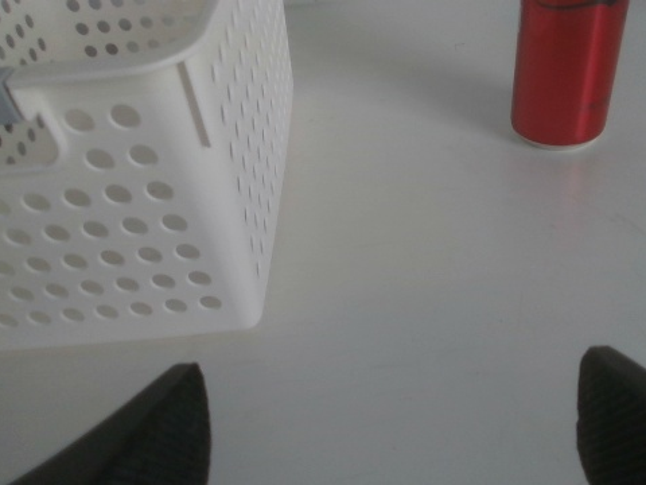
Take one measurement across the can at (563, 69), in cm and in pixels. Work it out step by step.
Physical size ≈ 5.5 cm
Edge pixels: (514, 65), (614, 75)
Apparent size = sqrt((614 - 514)^2 + (75 - 65)^2) = 100 px
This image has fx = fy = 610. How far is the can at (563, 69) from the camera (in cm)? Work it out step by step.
Depth = focal length * physical size / apparent size = 610 * 5.5 / 100 = 33.5 cm
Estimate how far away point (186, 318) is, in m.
0.281
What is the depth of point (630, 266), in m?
0.295
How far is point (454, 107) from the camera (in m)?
0.427
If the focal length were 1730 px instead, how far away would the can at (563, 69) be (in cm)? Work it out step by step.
Depth = focal length * physical size / apparent size = 1730 * 5.5 / 100 = 95.2 cm
